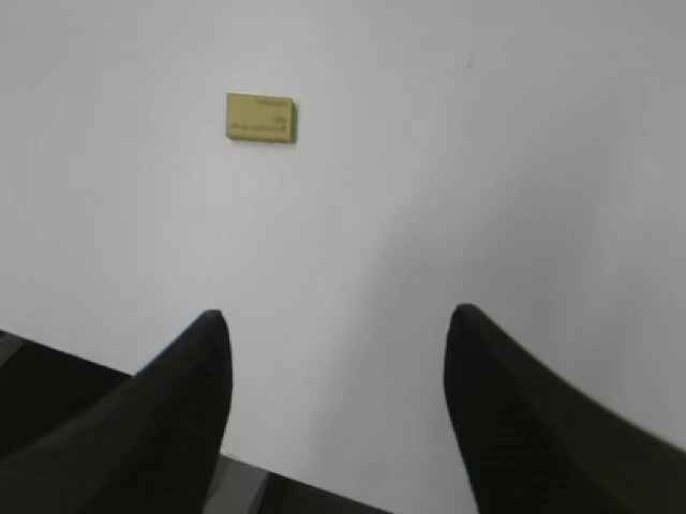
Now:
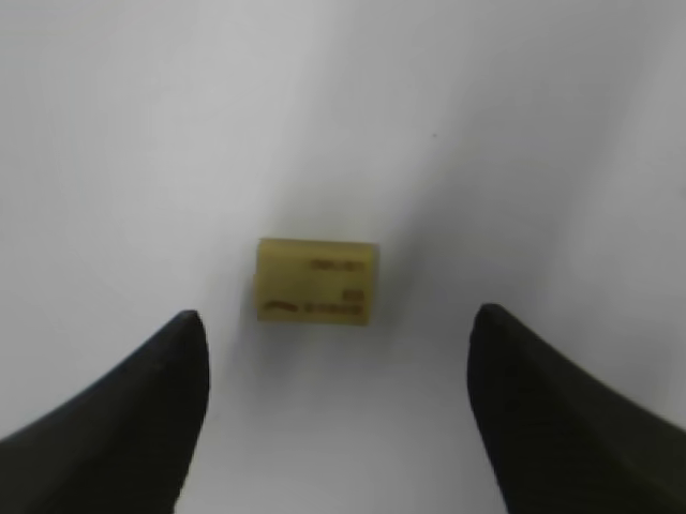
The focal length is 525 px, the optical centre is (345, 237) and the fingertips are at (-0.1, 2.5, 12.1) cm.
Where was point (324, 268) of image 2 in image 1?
[263, 104]
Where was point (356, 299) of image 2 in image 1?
[282, 122]
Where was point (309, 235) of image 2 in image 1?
[257, 95]
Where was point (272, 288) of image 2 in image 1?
[234, 115]
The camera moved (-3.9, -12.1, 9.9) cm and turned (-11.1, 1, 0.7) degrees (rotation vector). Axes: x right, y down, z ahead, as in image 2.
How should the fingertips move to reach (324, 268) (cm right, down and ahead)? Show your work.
Same point in image 1: (263, 104)
Lens distortion: small
Corrected for the turn = (263, 104) rotated by (11.1, -1, -0.7) degrees = (245, -11)
Disparity in y = -11 - 268 = -279 px
Pixels from centre = -11 - 237 = -248 px
Depth = (focal length × move down - pixels from centre × move ahead) / disparity = (525 × (-12.1) - (-248) × 9.9) / (-279) = (-6352.5 - (-2455.2)) / (-279) = -3897.3 / (-279) = 14.0 cm
Right of the camera = (x - centre x) × depth / focal length = (324 - 345) × 14.0 / 525 = -0.6 cm
Down from the camera = (y - centre y) × depth / focal length = (268 - 237) × 14.0 / 525 = 0.8 cm
Offset = (right, down, depth) - fingertips = (-0.6, 0.8, 14.0) - (-0.1, 2.5, 12.1) = (-0.5, -1.7, 1.9) cm
Would the fingertips close on that exact spot? no
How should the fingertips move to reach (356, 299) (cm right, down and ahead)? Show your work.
Same point in image 1: (282, 122)
Lens distortion: small
Corrected for the turn = (282, 122) rotated by (11.1, -1, -0.7) degrees = (266, 10)
Disparity in y = 10 - 299 = -289 px
Pixels from centre = 10 - 237 = -227 px
Depth = (focal length × move down - pixels from centre × move ahead) / disparity = (525 × (-12.1) - (-227) × 9.9) / (-289) = (-6352.5 - (-2247.3)) / (-289) = -4105.2 / (-289) = 14.2 cm
Right of the camera = (x - centre x) × depth / focal length = (356 - 345) × 14.2 / 525 = 0.3 cm
Down from the camera = (y - centre y) × depth / focal length = (299 - 237) × 14.2 / 525 = 1.7 cm
Offset = (right, down, depth) - fingertips = (0.3, 1.7, 14.2) - (-0.1, 2.5, 12.1) = (0.4, -0.8, 2.1) cm
Would the fingertips close on that exact spot? no
